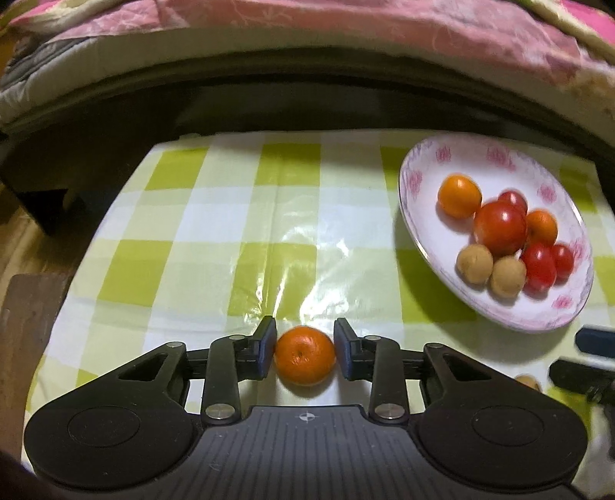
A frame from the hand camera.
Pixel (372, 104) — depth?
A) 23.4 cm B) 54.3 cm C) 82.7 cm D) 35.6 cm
A)
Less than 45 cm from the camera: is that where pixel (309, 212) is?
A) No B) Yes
B)
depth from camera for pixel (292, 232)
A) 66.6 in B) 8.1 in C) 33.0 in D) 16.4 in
B)
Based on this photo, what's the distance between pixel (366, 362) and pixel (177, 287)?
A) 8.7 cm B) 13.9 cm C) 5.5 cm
B)
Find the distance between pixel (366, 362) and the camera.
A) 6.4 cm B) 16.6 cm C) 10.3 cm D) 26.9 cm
C)
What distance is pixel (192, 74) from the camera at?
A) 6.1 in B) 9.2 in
B)
